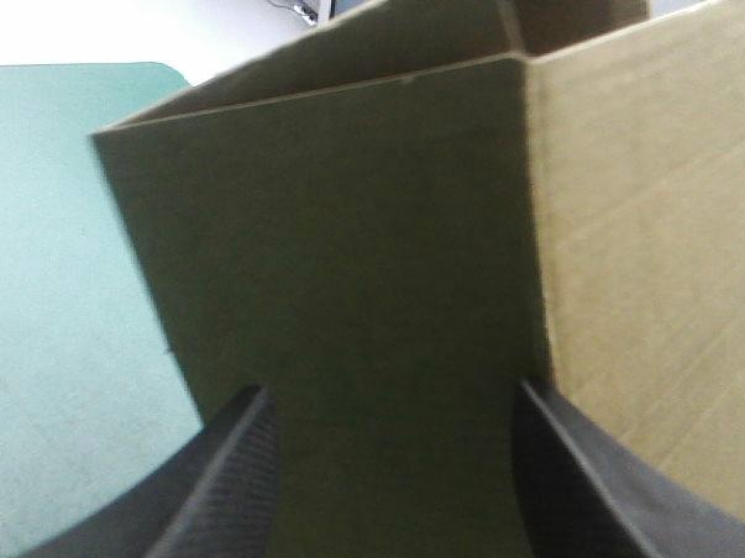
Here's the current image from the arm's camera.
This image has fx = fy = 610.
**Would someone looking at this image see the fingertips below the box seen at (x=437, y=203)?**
Yes.

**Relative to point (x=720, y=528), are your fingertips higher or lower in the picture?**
In the picture, the fingertips appear higher than point (x=720, y=528).

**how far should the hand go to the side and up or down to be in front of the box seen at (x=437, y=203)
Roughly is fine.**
Go 7 mm right and 43 mm up.

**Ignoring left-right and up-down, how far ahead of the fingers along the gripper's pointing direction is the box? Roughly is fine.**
10 mm ahead.

